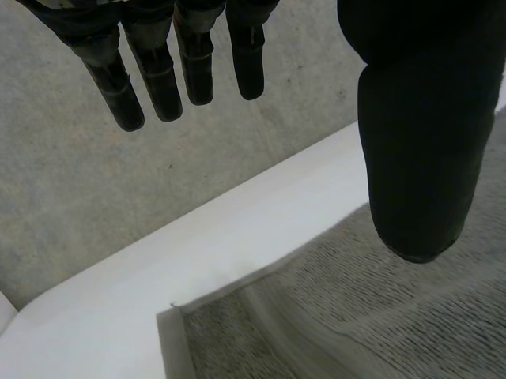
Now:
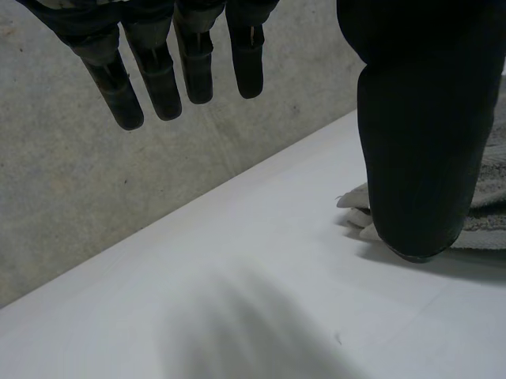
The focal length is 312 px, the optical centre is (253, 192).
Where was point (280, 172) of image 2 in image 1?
[329, 159]
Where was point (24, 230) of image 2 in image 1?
[75, 212]
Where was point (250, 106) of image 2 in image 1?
[295, 91]
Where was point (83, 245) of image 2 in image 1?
[129, 228]
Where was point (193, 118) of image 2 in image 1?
[237, 102]
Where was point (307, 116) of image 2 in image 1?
[353, 102]
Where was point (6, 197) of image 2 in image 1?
[58, 179]
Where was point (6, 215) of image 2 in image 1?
[58, 196]
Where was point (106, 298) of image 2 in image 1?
[161, 281]
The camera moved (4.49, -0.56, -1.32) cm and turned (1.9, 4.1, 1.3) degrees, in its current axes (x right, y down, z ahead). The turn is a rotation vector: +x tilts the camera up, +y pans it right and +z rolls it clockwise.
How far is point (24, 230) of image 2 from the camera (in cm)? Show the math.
Same point in image 1: (75, 212)
Lens distortion: small
With the camera's turn undone = (75, 212) rotated by (-1.9, -4.1, -1.3) degrees = (44, 228)
Shift in x = 44 - 24 = 20 px
Pixels from centre = 44 - 253 = -209 px
Depth = (focal length · move right - pixels from centre · move ahead) / shift = (312 · 4.49 - (-209) · (-1.32)) / 20 = (1400.88 - 275.88) / 20 = 1125 / 20 = 56.2 cm
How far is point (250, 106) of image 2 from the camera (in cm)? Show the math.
Same point in image 1: (295, 91)
Lens distortion: small
With the camera's turn undone = (295, 91) rotated by (-1.9, -4.1, -1.3) degrees = (270, 102)
Shift in x = 270 - 250 = 20 px
Pixels from centre = 270 - 253 = 17 px
Depth = (focal length · move right - pixels from centre · move ahead) / shift = (312 · 4.49 - 17 · (-1.32)) / 20 = (1400.88 - (-22.44)) / 20 = 1423.32 / 20 = 71.2 cm
